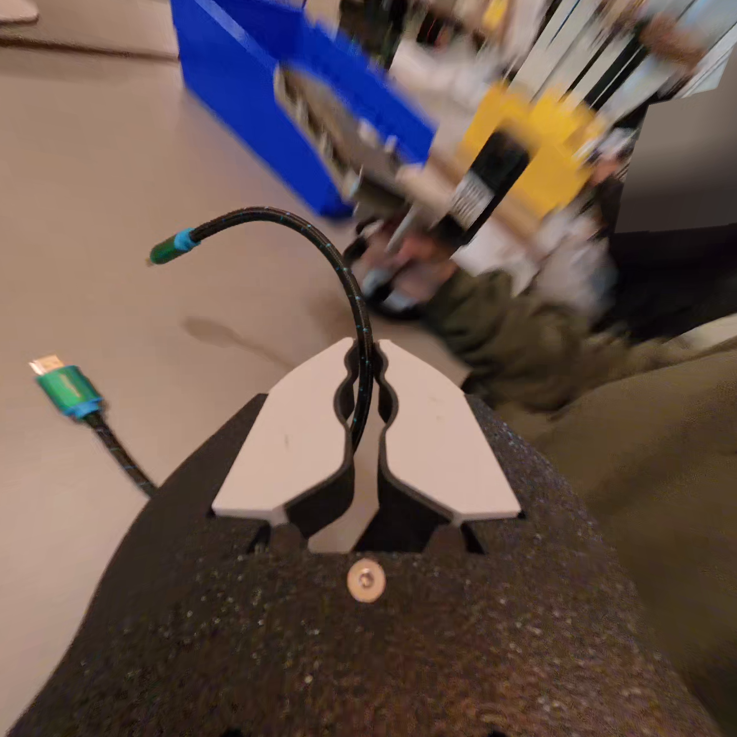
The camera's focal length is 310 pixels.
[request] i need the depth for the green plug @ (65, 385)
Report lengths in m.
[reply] approximately 0.184 metres
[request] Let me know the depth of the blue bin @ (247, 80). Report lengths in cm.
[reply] approximately 34.0 centimetres
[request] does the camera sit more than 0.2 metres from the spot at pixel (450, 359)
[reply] yes
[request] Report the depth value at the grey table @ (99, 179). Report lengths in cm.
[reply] approximately 28.3 centimetres
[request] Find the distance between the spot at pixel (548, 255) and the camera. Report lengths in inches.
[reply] approximately 24.8 inches
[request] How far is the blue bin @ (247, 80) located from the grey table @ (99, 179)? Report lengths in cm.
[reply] approximately 19.2 centimetres
